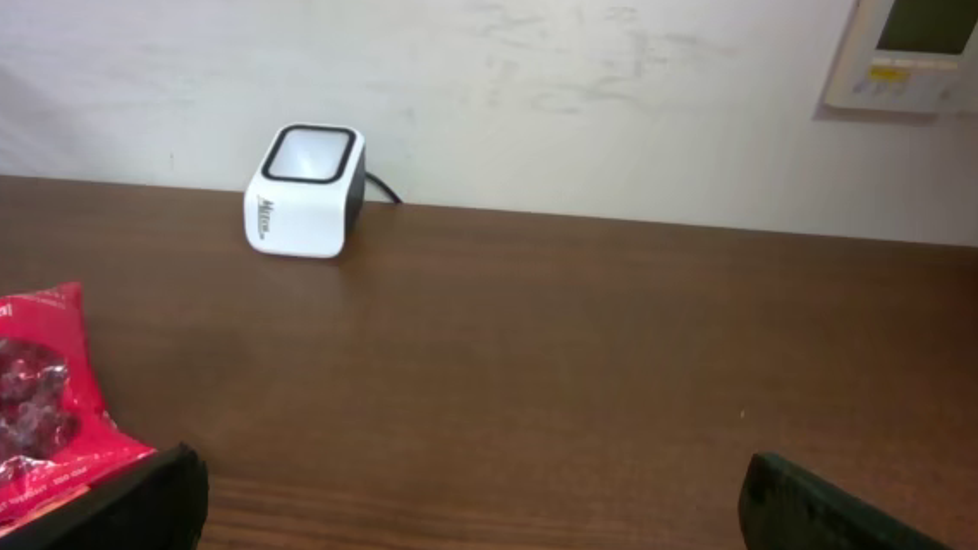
<question>Tell me the distance from the viewpoint to the red snack bag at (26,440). Give it in cm. Roughly is fine.</question>
<answer>25 cm</answer>
<question>The gripper needs to line up with the red snack bag; what side-to-side move does that take, in cm? Roughly is fine.</question>
<answer>left: 21 cm</answer>
